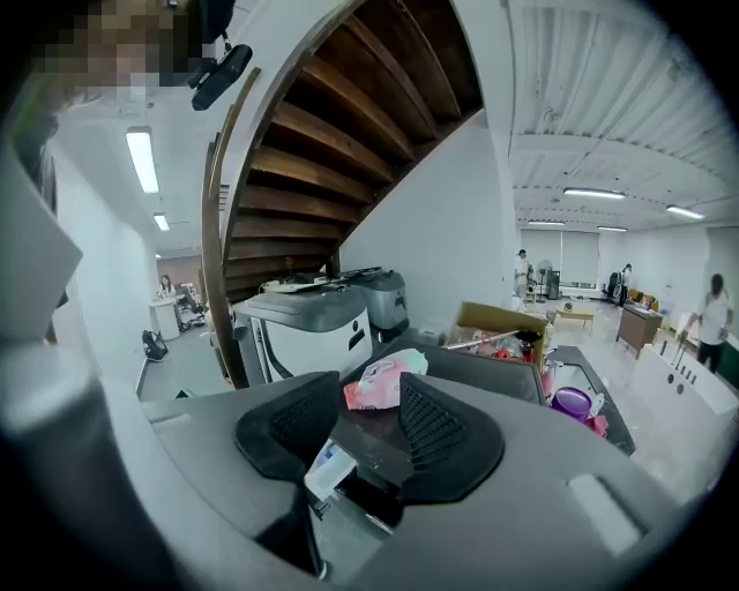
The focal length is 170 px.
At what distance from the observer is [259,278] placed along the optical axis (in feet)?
5.737

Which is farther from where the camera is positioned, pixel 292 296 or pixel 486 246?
pixel 486 246

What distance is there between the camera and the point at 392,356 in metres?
0.527

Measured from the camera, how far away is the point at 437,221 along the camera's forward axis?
55.00 inches

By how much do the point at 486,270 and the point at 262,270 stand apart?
212.0cm

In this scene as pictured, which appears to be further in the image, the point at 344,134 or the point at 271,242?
the point at 271,242

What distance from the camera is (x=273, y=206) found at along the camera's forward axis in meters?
1.060

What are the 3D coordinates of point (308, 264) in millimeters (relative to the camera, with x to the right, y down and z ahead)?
(-762, -297, 2081)

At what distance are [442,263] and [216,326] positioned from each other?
79.82 inches

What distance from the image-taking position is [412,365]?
1.519 feet

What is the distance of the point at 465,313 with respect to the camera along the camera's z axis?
39.74 inches

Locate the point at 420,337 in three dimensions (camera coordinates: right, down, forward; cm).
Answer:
(37.1, 35.9, 122.5)

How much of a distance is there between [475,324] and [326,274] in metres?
1.805

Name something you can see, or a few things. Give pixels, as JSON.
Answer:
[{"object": "curved wooden staircase", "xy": [334, 126]}]

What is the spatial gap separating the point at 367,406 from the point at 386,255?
1510mm

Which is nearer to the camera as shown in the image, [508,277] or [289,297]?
[289,297]

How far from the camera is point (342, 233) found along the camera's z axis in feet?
6.292

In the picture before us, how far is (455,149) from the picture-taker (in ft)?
3.761
